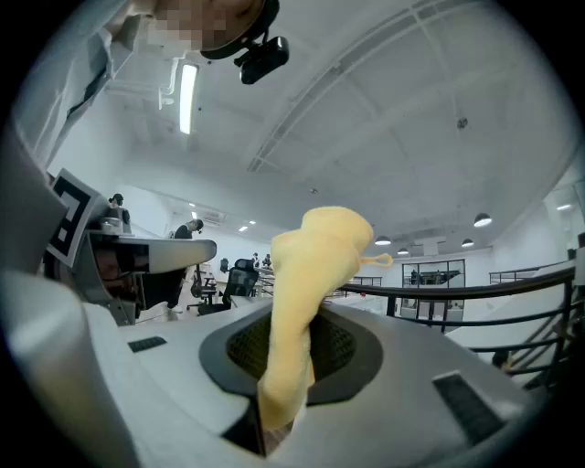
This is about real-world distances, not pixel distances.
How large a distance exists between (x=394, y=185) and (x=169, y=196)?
5.580 meters

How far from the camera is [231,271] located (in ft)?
6.422

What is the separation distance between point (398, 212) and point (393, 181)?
68.10 inches

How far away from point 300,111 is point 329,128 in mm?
652

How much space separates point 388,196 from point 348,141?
231.4cm

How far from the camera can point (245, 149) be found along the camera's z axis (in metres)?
2.747

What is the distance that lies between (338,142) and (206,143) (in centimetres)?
292.8

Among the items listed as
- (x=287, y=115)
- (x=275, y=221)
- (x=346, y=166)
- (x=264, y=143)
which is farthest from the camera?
(x=275, y=221)

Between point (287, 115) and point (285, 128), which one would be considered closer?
point (287, 115)

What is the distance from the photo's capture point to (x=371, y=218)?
5.086 m

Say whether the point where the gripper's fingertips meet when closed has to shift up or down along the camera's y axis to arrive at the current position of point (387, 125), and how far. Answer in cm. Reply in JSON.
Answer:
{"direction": "up", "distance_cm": 192.5}

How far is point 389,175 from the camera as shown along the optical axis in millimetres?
2914

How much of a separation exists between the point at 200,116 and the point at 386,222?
6682mm

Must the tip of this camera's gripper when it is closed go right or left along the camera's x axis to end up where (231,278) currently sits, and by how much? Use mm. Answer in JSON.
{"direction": "left", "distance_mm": 898}

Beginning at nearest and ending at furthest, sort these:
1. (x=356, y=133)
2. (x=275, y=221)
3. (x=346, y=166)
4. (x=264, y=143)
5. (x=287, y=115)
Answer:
(x=287, y=115) → (x=356, y=133) → (x=264, y=143) → (x=346, y=166) → (x=275, y=221)

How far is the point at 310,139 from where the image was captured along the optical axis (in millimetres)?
2473

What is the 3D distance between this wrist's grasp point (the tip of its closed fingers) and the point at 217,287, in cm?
229.1

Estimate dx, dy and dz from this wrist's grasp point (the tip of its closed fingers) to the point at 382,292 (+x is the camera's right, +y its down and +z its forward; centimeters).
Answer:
(70.9, 42.3, 81.6)

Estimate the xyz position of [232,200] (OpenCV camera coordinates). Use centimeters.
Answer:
(-146.1, -74.5, 316.2)

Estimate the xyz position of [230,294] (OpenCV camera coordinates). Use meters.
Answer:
(-0.877, 0.898, 1.761)

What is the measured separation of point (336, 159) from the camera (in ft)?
9.354

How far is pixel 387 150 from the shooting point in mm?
2305

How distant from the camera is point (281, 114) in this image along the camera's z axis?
1852mm

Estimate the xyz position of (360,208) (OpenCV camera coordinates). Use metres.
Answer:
(2.436, -0.809, 4.659)

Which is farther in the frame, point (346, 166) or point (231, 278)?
point (346, 166)

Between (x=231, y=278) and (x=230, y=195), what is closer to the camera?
(x=231, y=278)

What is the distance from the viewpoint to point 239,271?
1918mm
